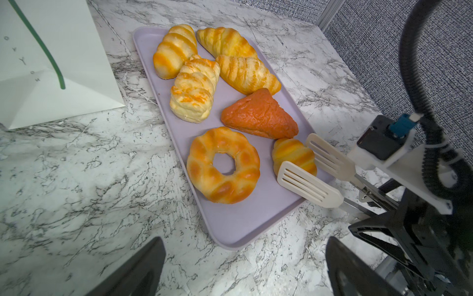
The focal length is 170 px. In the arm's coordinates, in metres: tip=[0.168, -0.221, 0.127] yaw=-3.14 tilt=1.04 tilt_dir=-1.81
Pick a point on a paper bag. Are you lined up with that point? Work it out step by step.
Paper bag: at (48, 65)
Where the gripper would land if lowered vertically: (202, 251)
Gap right in the picture ≈ -0.186 m
Gap up in the picture ≈ 0.157 m
Picture right, in the arm's axes = (cos(yaw), sin(yaw)) = (cos(-3.14), sin(-3.14)) = (-1.000, -0.002)
Picture up, in the arm's axes = (-sin(yaw), cos(yaw)) = (0.002, -1.000)
Move = gap right × picture right + gap up × picture up = -0.186 × (-1.000, -0.002) + 0.157 × (0.002, -1.000) = (0.186, -0.157) m
Goal = tip + move = (0.168, -0.221) + (0.186, -0.157) = (0.354, -0.378) m
Distance to move = √(0.186² + (-0.157)²) = 0.243 m
Lined up (within 0.02 m)? 0.243 ≥ 0.02, so no
